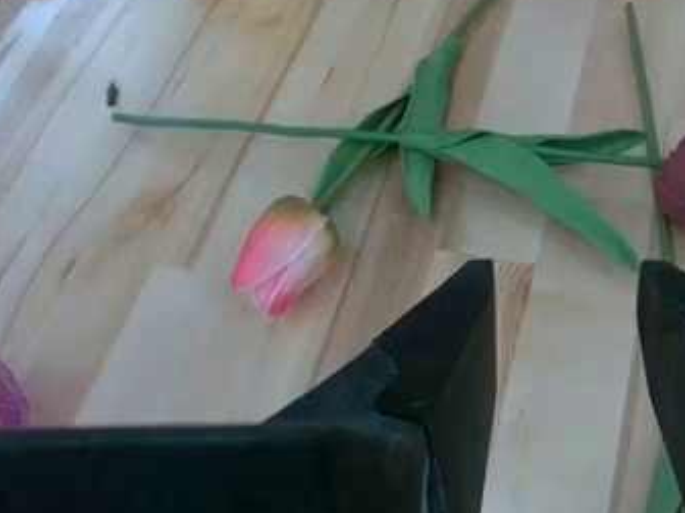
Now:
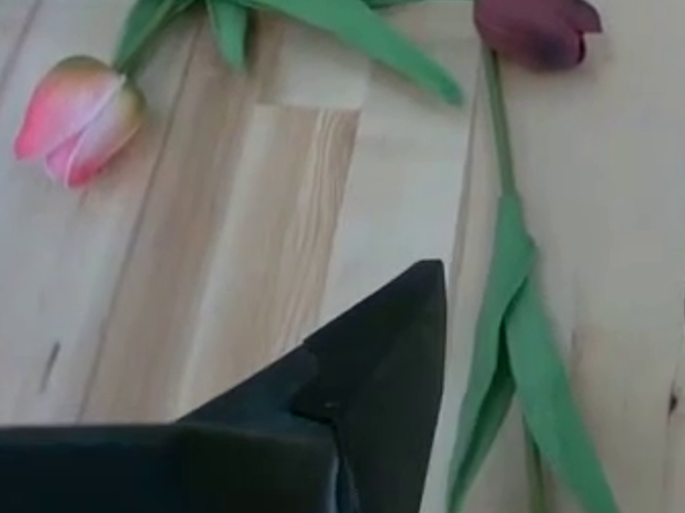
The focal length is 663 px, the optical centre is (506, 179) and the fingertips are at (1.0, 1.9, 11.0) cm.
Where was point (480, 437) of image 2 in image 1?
out of view
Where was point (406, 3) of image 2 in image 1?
[585, 165]
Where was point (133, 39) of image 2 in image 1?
[332, 181]
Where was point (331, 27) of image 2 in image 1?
[514, 185]
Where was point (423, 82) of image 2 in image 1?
[597, 243]
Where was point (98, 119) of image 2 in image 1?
[302, 256]
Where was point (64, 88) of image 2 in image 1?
[278, 227]
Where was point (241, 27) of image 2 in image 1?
[429, 177]
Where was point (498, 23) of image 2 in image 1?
[679, 196]
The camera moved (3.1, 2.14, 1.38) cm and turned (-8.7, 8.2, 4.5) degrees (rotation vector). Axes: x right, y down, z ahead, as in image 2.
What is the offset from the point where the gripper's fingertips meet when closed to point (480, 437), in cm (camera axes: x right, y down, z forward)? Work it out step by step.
Match in image 1: out of view, so can't triangulate
Estimated depth ≈ 21.1 cm
Right of the camera = (x - centre x) * depth / focal length = (480 - 506) * 21.1 / 663 = -0.8 cm
Down from the camera = (y - centre y) * depth / focal length = (437 - 179) * 21.1 / 663 = 8.2 cm
From the fingertips = (right, down, depth) - fingertips = (-0.8, 8.2, 21.1) - (1.0, 1.9, 11.0) = (-1.8, 6.3, 10.1) cm
Between the fingers? no
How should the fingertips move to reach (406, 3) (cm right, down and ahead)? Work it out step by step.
Match in image 1: (585, 165)
Lens distortion: small
Corrected for the turn = (585, 165) rotated by (8.7, -8.2, -4.5) degrees = (485, 61)
Disparity in x = 485 - 406 = 79 px
Pixels from centre = 485 - 506 = -21 px
Depth = (focal length * move right - pixels from centre * move ahead) / disparity = (663 * 3.1 - (-21) * 1.38) / 79 = (2055.3 - (-28.98)) / 79 = 2084.28 / 79 = 26.4 cm
Right of the camera = (x - centre x) * depth / focal length = (406 - 506) * 26.4 / 663 = -4.0 cm
Down from the camera = (y - centre y) * depth / focal length = (3 - 179) * 26.4 / 663 = -7.0 cm
From the fingertips = (right, down, depth) - fingertips = (-4.0, -7.0, 26.4) - (1.0, 1.9, 11.0) = (-5.0, -8.9, 15.4) cm
Between the fingers? no
